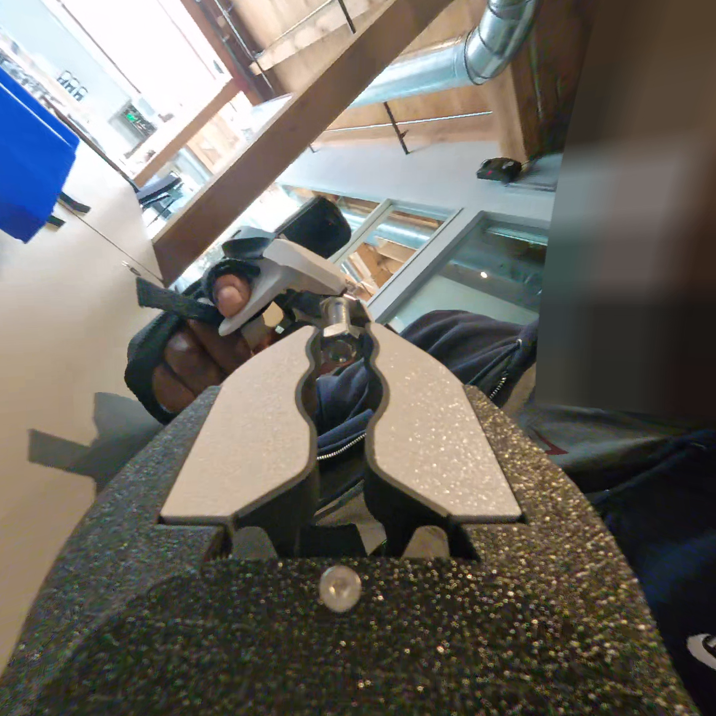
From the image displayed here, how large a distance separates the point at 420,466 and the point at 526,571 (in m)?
0.02

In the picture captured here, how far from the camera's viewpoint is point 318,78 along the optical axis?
1.61 metres

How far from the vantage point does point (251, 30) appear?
183.00 inches

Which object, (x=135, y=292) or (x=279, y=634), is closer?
(x=279, y=634)

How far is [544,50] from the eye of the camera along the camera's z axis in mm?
2102

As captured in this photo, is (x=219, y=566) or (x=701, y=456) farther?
(x=701, y=456)

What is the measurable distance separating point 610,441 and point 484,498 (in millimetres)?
273

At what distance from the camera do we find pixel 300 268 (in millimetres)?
157

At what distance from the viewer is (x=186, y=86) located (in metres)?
4.83

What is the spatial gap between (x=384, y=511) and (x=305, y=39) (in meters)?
5.05

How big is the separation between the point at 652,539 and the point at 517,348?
0.565ft

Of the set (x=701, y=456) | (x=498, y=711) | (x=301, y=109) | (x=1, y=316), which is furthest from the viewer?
(x=301, y=109)

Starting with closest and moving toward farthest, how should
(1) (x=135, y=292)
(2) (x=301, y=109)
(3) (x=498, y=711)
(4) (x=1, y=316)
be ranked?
(3) (x=498, y=711)
(4) (x=1, y=316)
(1) (x=135, y=292)
(2) (x=301, y=109)

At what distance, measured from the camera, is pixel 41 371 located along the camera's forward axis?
19.2 cm

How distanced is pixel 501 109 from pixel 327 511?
2904 mm

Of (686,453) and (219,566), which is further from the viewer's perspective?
(686,453)

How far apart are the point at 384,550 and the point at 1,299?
318mm

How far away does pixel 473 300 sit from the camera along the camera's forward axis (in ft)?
7.55

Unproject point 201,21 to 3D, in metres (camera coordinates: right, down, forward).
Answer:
(-2.087, -4.464, 4.432)

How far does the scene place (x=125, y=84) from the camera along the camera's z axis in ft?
14.65

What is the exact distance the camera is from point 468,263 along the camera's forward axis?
8.170ft

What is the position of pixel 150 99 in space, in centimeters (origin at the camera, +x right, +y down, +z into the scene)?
(-293.9, -364.5, 466.8)

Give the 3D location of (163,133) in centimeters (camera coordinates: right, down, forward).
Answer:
(-284.4, -326.0, 482.5)
